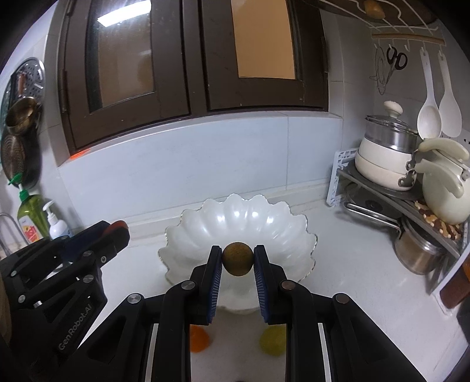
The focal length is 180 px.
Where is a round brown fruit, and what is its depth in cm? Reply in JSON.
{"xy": [237, 258], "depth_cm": 11.0}
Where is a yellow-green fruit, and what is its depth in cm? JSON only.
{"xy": [273, 341], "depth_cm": 18.2}
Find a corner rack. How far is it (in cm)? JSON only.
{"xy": [390, 194], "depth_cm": 27.8}
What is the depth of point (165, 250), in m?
0.306
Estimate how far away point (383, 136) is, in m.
0.273
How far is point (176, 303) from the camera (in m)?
0.065
